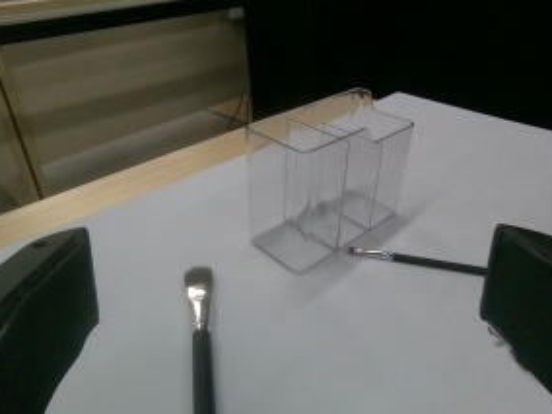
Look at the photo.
Check whether the camera can see a flat brush. Reply YES or NO. Answer: YES
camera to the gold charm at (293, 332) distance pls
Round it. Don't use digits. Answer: gold charm not found
